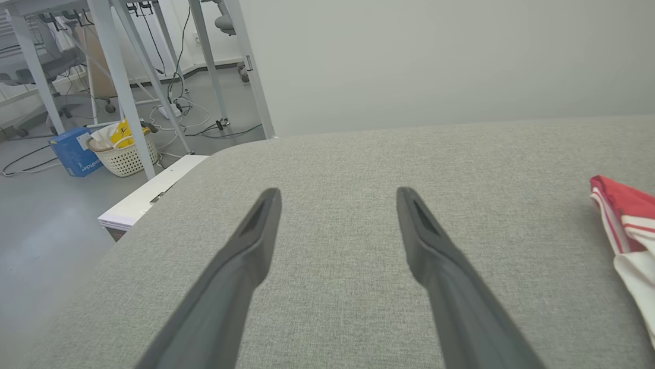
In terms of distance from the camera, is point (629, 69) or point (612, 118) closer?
point (612, 118)

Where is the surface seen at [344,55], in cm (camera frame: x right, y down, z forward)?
(3.7, -28.4, 62.8)

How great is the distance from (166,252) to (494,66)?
66.0cm

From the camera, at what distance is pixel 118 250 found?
13.20 inches

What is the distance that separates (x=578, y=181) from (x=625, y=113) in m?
0.500

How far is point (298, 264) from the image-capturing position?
0.257 metres

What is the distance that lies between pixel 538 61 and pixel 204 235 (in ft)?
2.211

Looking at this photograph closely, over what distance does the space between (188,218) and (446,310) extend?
34.1 centimetres

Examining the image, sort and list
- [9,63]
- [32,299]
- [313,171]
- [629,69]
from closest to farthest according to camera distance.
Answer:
[313,171]
[629,69]
[32,299]
[9,63]

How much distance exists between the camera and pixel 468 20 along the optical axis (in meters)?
0.542

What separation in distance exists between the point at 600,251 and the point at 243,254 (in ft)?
0.886

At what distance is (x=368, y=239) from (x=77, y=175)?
1.772 meters

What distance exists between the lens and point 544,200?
0.865ft

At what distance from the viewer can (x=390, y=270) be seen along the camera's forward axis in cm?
23.6

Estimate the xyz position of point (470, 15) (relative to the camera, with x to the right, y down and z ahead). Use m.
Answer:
(0.272, -0.323, 0.536)

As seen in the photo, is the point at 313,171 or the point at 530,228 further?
the point at 313,171

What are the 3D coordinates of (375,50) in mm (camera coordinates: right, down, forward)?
(103, -287, 609)

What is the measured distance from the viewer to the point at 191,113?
1.962 m

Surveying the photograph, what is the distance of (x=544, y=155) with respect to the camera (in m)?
0.323

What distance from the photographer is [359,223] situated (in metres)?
0.282

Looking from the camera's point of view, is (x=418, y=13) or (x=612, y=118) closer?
(x=612, y=118)

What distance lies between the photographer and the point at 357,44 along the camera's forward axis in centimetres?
61.1

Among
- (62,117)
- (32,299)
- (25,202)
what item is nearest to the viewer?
(32,299)
